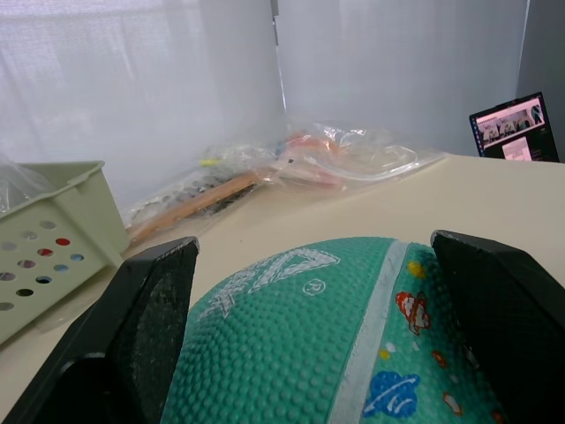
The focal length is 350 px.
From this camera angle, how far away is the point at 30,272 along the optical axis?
0.32 metres

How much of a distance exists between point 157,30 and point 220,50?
5.98 inches

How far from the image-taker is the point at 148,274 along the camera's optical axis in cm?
6.9

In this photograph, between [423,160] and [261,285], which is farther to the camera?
[423,160]

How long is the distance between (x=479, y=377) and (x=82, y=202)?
0.38m

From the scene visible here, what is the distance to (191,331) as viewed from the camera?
0.10 meters

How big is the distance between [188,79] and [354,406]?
781 mm

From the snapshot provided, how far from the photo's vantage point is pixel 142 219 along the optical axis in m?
0.50

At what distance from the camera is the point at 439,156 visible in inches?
23.50

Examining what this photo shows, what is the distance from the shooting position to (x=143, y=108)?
679mm

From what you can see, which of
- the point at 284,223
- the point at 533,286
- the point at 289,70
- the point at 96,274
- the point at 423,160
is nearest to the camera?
the point at 533,286

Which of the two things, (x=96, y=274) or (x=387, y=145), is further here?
(x=387, y=145)

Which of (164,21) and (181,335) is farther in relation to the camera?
(164,21)

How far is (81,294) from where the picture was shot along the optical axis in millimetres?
369

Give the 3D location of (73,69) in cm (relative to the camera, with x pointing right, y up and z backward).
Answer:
(-35.1, 24.4, -58.1)

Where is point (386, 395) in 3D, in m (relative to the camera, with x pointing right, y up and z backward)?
(0.020, -0.034, -0.065)

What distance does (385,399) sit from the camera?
6.5cm

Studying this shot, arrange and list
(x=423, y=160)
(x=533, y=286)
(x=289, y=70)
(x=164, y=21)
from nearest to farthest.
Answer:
(x=533, y=286) → (x=423, y=160) → (x=164, y=21) → (x=289, y=70)

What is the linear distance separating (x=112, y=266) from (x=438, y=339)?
39.5cm

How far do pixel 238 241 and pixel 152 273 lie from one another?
37.0 cm

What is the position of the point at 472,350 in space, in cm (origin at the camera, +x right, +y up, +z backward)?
(4.4, -3.1, -7.8)

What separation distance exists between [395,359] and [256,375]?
0.03 metres

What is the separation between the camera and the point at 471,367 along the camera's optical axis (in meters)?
0.07
